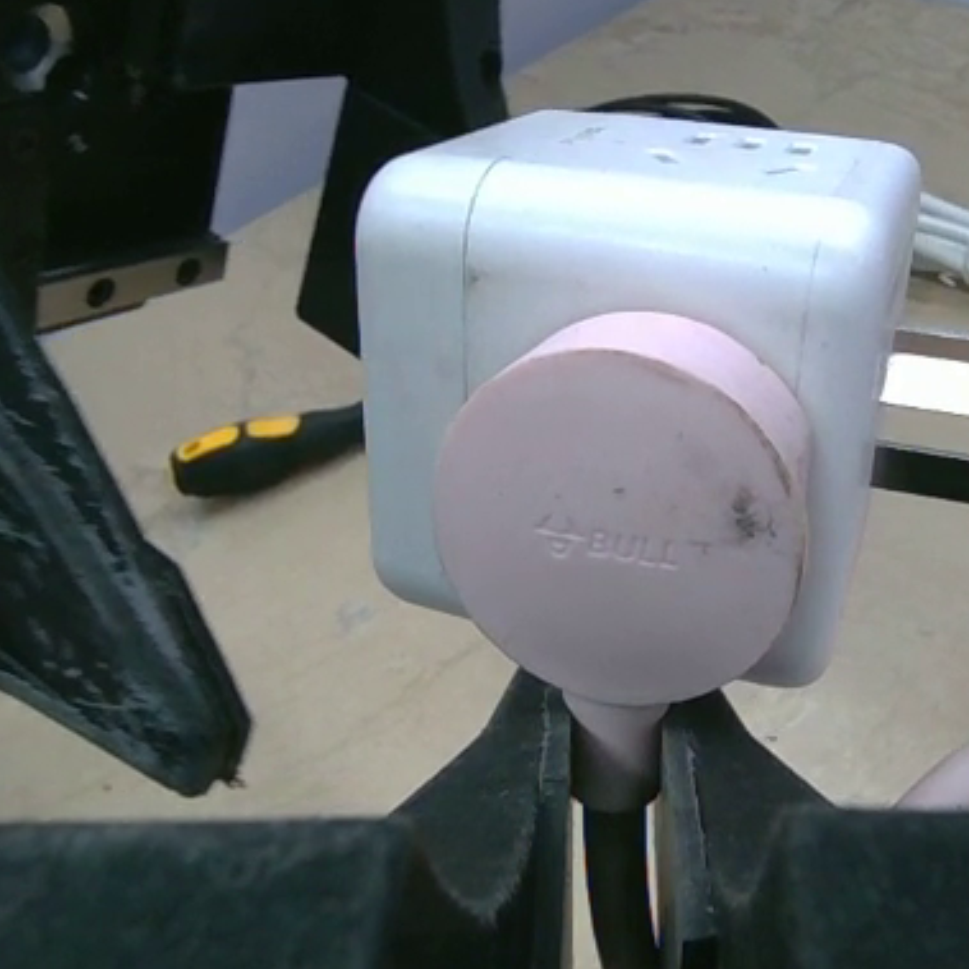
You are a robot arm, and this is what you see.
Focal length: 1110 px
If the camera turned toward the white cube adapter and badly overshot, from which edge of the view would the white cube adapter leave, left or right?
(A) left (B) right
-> A
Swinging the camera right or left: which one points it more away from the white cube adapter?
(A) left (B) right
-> A
